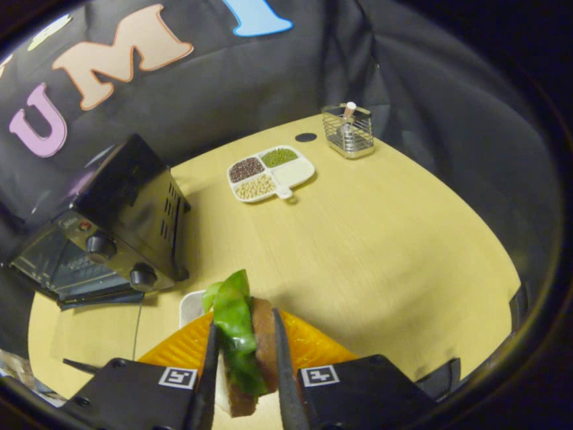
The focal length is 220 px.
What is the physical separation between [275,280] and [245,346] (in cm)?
16.5

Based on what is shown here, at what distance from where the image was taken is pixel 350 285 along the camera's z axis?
24.4 centimetres

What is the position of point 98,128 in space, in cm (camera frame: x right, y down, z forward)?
(-54.9, -32.8, 41.6)

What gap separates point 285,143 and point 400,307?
47.3 centimetres

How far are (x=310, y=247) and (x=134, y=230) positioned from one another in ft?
0.746

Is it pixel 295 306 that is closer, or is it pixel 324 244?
pixel 295 306

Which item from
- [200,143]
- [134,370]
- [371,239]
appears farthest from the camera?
[200,143]

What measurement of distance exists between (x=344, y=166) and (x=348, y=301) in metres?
0.274

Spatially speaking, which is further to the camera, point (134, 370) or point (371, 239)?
point (371, 239)

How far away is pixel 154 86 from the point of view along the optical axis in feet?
1.339

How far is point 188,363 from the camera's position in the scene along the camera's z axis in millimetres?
67

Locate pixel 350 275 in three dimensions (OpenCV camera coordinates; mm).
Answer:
(82, 84, 252)

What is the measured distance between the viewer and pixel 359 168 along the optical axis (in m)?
0.377

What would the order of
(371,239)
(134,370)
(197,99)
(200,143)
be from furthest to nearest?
(200,143), (197,99), (371,239), (134,370)

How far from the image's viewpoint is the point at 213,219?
0.357 metres

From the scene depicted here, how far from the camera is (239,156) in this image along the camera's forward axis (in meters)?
0.518

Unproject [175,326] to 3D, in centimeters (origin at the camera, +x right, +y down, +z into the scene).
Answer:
(-14.4, 17.3, 22.6)

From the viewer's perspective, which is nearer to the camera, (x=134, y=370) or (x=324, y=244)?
(x=134, y=370)

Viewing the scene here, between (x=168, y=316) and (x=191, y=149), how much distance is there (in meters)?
0.559

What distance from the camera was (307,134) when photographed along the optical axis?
20.94 inches

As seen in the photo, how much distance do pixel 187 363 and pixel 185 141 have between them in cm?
66.3

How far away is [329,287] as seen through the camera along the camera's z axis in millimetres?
247

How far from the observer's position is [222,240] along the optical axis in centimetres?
32.0
